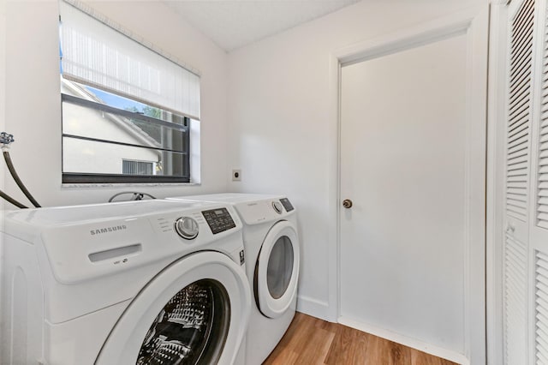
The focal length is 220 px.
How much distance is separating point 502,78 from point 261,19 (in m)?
1.50

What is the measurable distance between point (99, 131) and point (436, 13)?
2097 mm

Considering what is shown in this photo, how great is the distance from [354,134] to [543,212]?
0.96 m

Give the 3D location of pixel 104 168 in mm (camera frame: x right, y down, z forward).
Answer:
(-1034, -86, 1324)

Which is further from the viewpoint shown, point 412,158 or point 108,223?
point 412,158

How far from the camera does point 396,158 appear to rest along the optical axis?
1.40 m

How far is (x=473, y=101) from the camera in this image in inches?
45.7

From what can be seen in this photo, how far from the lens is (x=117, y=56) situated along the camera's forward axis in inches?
49.4

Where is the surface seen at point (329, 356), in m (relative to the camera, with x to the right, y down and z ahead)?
(0.32, 0.99, 1.24)

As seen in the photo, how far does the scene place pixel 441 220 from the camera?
128 cm

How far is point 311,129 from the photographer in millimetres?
1618

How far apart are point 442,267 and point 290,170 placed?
113 centimetres

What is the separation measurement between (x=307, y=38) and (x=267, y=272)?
1681 mm

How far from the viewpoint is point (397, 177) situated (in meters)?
1.39

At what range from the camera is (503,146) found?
3.50 feet

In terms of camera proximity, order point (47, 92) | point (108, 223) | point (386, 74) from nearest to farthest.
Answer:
point (108, 223), point (47, 92), point (386, 74)

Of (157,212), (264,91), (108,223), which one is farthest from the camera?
(264,91)

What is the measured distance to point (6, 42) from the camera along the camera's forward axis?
0.90 metres

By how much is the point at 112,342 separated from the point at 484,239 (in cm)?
162

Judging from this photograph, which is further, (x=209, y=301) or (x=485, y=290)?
(x=485, y=290)

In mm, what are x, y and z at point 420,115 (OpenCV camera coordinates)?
(897, -411, 1323)

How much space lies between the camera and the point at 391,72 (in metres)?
1.40

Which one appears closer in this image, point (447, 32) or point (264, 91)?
point (447, 32)
